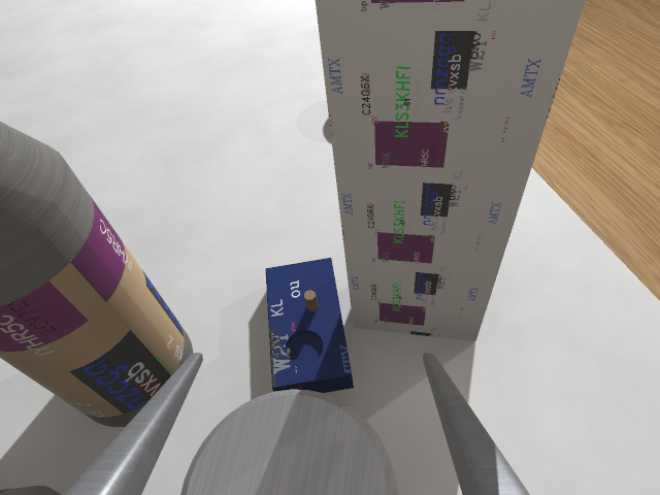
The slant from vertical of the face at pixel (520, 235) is 90°.
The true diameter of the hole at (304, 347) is 1.9 cm.
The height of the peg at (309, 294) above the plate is 1.1 cm.
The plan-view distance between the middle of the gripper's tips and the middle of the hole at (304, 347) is 2.9 cm.
